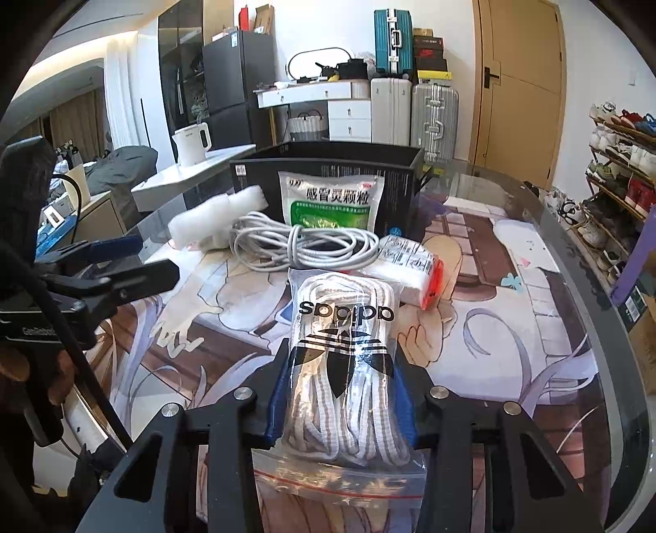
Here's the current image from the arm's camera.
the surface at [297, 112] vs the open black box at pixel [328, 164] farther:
the surface at [297, 112]
